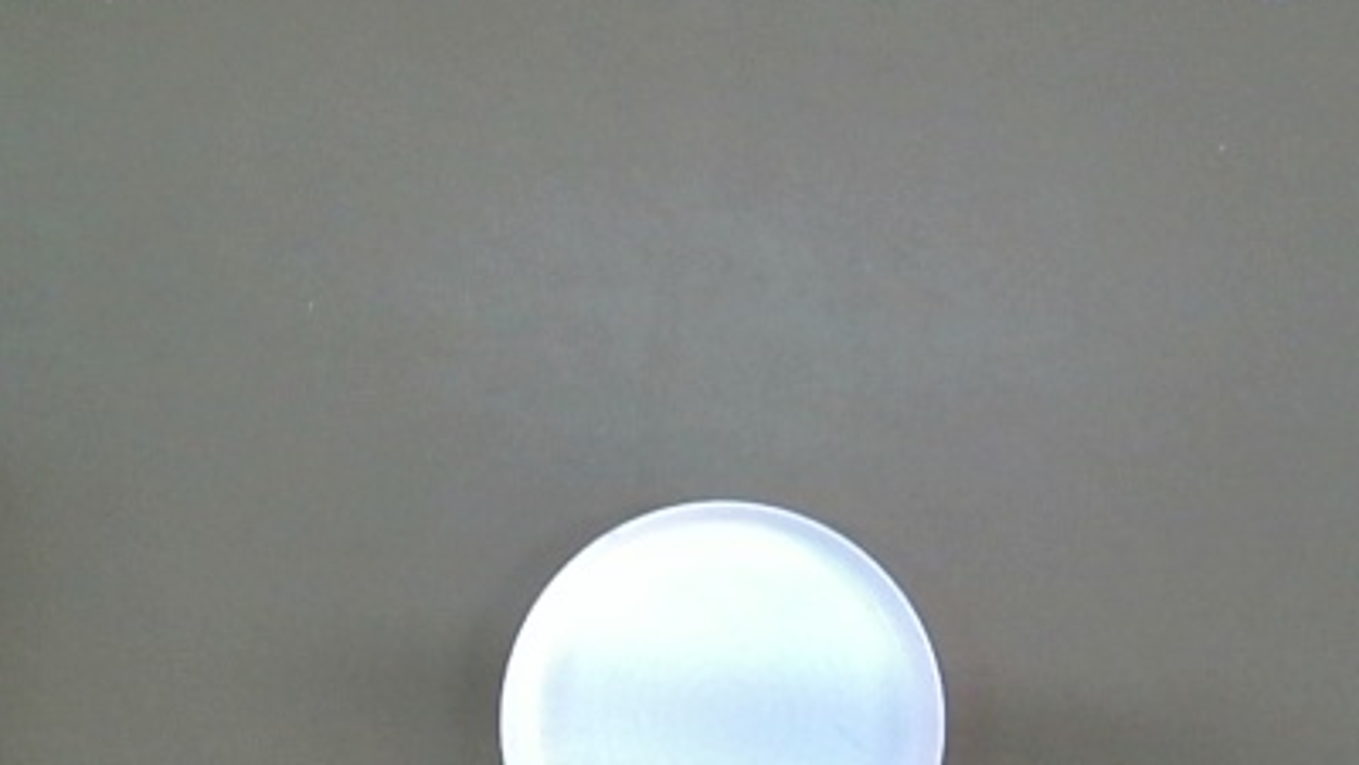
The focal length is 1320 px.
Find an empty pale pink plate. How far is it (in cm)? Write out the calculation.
Pixel: (718, 719)
Edge pixels: (501, 722), (946, 722)
Apparent size = 946 − 501 = 445 px
True size ≈ 18.6 cm
Distance from the camera = focal length × true size / apparent size = 1320 × 18.6 / 445 = 55.2 cm
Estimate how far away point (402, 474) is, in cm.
56.6
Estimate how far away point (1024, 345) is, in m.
0.561
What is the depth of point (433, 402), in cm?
56.6
